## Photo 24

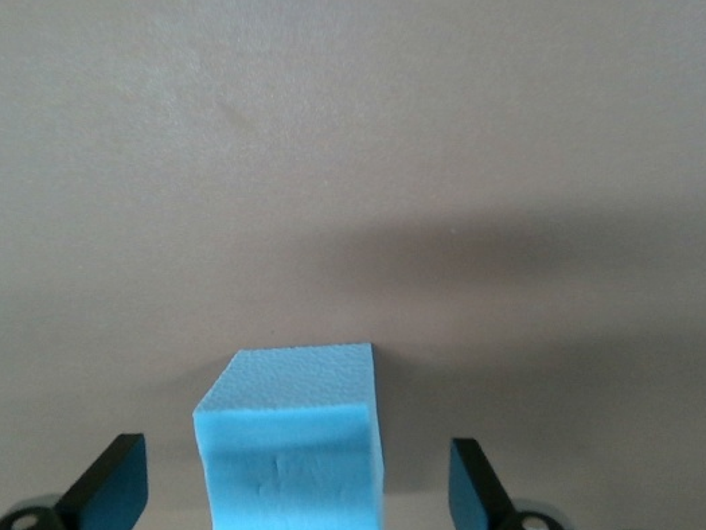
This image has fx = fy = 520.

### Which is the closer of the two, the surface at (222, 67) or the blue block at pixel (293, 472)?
The blue block at pixel (293, 472) is closer.

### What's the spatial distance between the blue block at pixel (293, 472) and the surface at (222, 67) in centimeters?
About 15.5 cm, straight-line.

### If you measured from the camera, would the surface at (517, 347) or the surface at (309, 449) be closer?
The surface at (309, 449) sits closer.

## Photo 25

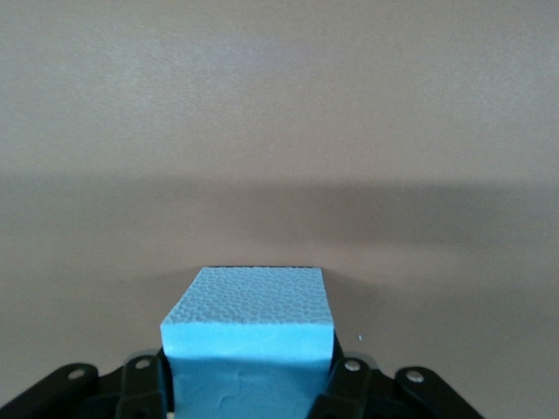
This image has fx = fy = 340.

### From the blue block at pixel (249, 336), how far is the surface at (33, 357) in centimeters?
About 15.1 cm.

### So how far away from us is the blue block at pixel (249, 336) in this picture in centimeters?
Close to 11.9 cm.

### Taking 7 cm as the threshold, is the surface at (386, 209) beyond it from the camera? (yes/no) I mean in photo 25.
Yes

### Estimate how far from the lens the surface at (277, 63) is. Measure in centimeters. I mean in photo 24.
Close to 20.6 cm.

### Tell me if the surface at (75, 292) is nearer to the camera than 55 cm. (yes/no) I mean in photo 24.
Yes

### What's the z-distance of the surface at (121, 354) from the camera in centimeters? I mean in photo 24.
About 23.3 cm from the camera.

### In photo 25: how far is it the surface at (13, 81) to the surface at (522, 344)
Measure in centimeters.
The distance is about 28.2 cm.

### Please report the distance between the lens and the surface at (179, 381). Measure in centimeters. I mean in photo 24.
Somewhere near 23.4 cm.

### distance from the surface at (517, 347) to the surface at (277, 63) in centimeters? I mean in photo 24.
approx 15.4 cm

